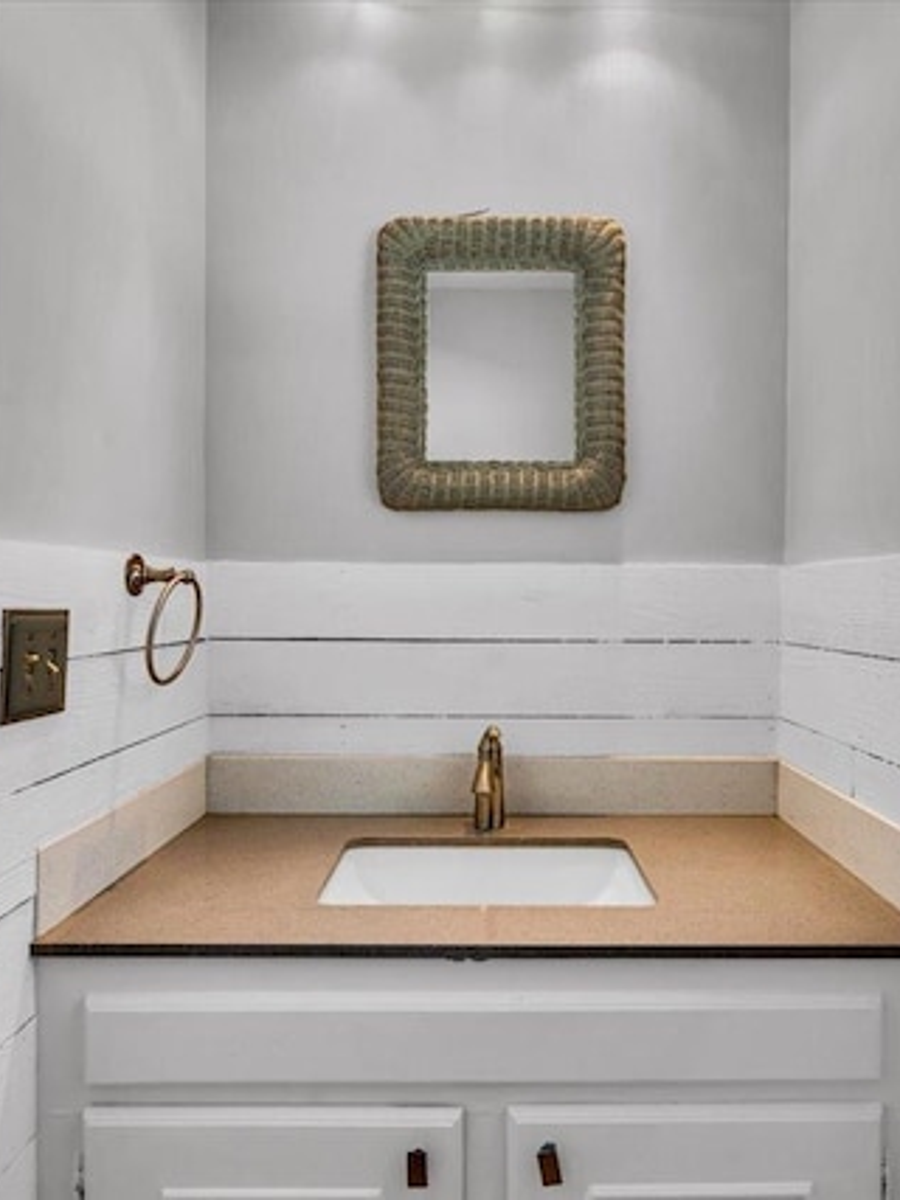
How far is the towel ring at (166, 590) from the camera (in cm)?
121.0
